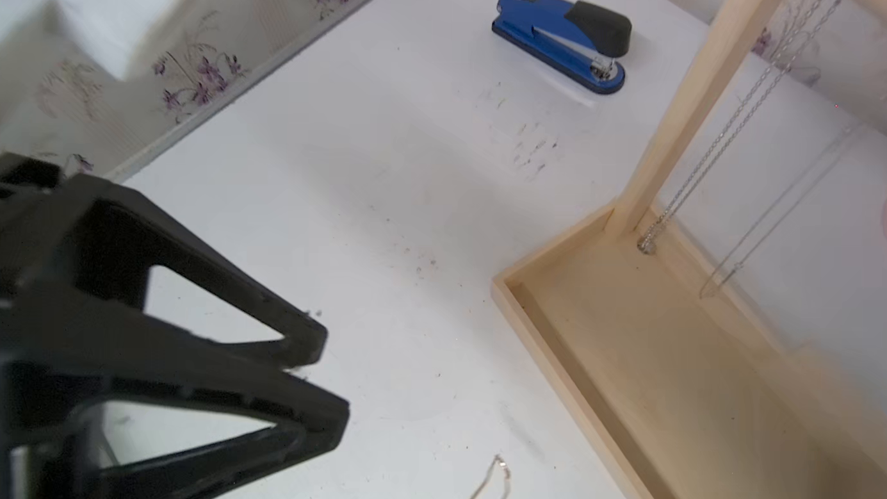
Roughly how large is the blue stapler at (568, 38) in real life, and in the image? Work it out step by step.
Real size ≈ 13.7 cm
Edges: (497, 11), (616, 56)
Apparent size = √((616 - 497)² + (56 - 11)²) = 127 px
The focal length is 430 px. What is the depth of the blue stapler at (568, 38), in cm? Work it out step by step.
Distance = focal length · real size / apparent size = 430 · 13.7 / 127 = 46.4 cm
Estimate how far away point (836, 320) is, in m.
0.36
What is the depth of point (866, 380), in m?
0.34
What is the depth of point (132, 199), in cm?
13.0
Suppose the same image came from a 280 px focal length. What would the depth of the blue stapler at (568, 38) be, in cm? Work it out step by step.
Distance = focal length · real size / apparent size = 280 · 13.7 / 127 = 30.2 cm
